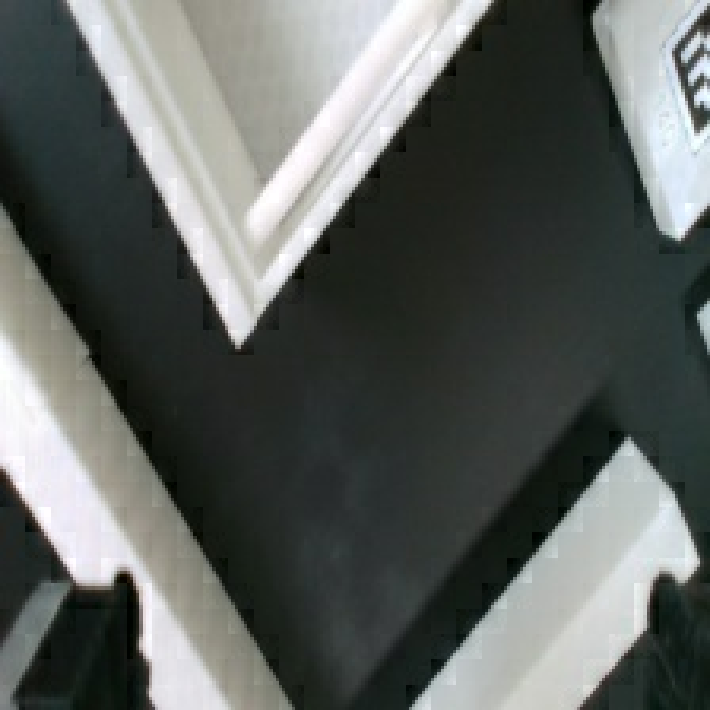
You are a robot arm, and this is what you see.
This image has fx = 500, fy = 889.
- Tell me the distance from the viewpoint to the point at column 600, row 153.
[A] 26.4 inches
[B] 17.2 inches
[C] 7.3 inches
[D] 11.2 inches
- C
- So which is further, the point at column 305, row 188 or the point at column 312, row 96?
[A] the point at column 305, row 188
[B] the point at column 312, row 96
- B
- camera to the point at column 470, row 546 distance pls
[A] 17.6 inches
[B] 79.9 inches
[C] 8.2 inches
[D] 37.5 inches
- C
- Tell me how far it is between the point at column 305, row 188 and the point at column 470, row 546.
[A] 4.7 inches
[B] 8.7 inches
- A
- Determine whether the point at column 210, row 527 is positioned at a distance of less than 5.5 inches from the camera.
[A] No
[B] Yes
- A
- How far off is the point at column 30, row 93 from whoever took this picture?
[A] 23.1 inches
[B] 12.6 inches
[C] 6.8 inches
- C
